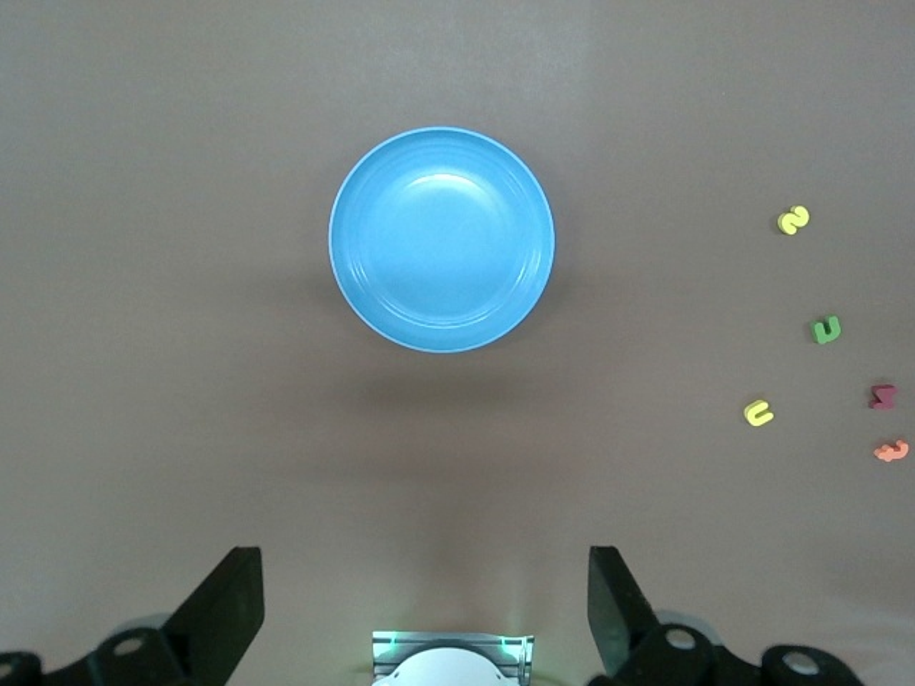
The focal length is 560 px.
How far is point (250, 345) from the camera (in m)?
0.538
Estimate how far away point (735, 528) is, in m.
0.619
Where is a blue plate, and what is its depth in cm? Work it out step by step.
Pixel: (443, 239)
Opposite edges: (329, 240), (554, 240)
Size in pixels = 554 - 329 = 225 px
Actual size ≈ 19.7 cm
Depth = focal length × actual size / size in pixels = 560 × 19.7 / 225 = 49.0 cm
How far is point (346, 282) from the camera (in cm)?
49.6
